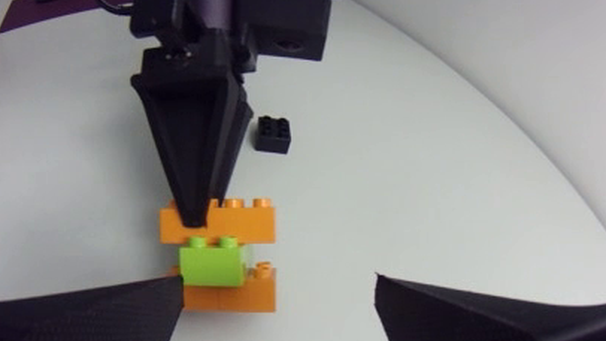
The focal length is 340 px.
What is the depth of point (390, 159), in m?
0.366
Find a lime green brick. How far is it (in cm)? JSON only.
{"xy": [217, 262], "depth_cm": 16.4}
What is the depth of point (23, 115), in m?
0.289
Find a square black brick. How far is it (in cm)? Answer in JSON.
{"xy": [272, 133], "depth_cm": 31.8}
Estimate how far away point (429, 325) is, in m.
0.076
